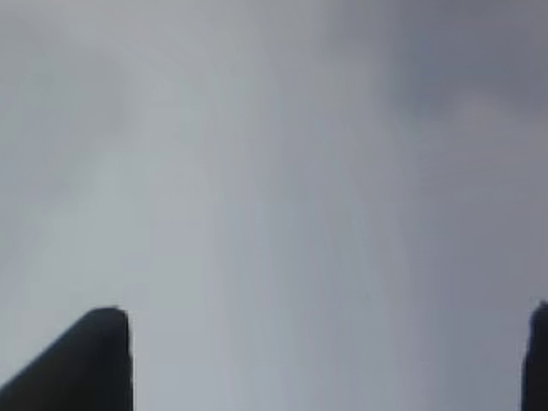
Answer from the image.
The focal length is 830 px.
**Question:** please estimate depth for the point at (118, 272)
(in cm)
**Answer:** About 29.1 cm from the camera.

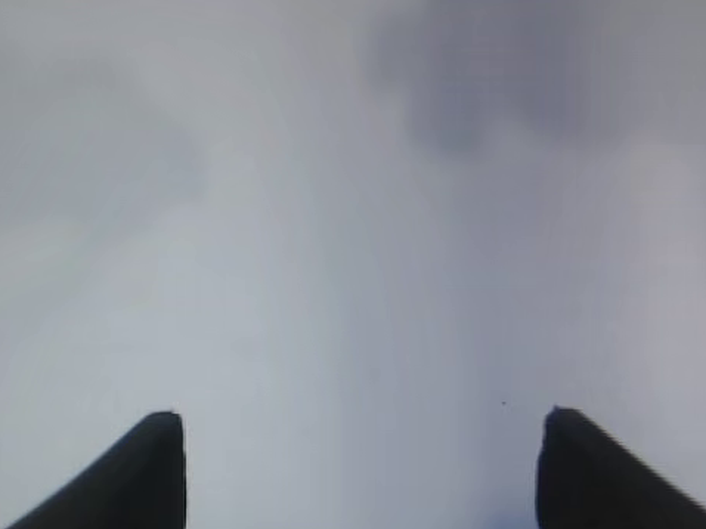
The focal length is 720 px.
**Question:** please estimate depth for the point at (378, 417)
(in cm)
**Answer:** About 28.4 cm from the camera.

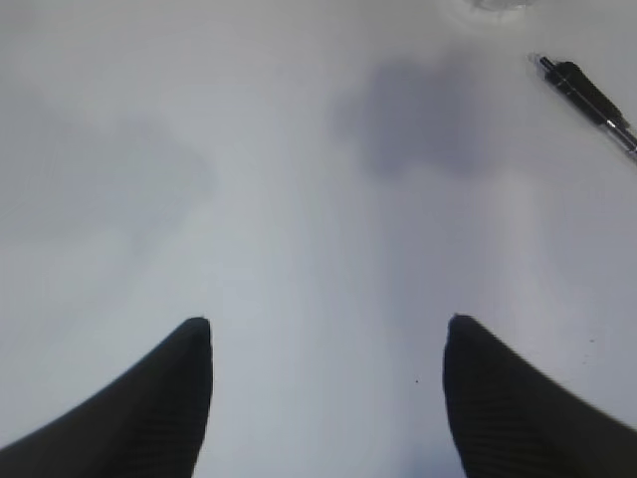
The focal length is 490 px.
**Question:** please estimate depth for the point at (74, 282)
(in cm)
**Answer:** About 28.1 cm from the camera.

